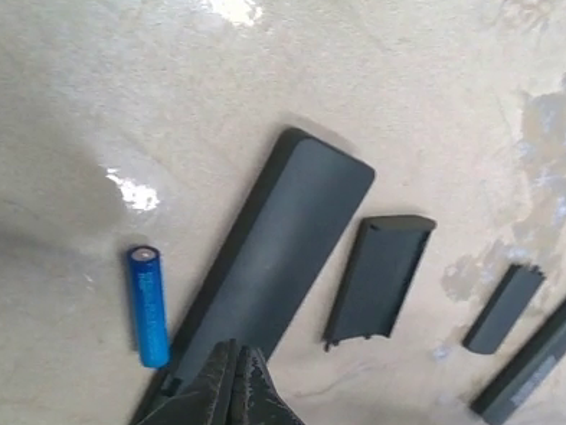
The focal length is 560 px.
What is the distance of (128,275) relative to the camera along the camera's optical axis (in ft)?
0.566

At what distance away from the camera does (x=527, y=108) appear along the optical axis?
25.2 centimetres

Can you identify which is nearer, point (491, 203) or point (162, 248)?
point (162, 248)

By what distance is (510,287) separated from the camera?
312mm

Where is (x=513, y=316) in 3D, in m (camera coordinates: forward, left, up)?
(0.330, -0.136, -0.061)

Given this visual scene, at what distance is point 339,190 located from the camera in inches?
7.49

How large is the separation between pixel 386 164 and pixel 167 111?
9.4cm

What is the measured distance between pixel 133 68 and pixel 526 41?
0.534 ft

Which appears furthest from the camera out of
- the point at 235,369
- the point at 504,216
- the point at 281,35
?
the point at 504,216

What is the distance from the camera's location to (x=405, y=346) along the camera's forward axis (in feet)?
0.942

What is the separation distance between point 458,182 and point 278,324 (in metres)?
0.105

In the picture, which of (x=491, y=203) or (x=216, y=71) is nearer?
(x=216, y=71)

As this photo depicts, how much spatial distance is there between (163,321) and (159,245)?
2.5 cm

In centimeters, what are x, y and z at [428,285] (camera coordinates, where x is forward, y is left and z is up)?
(27.3, -7.1, -3.6)

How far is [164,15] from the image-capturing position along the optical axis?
0.477ft

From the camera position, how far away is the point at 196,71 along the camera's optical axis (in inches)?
6.18

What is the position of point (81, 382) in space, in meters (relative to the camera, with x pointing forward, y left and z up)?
(0.180, 0.067, -0.056)

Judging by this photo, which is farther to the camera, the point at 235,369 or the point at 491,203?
the point at 491,203

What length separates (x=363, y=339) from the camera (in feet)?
0.861

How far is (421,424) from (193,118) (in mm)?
266

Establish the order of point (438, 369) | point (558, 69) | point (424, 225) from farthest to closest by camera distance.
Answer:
1. point (438, 369)
2. point (558, 69)
3. point (424, 225)

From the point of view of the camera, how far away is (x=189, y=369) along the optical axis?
0.192 metres
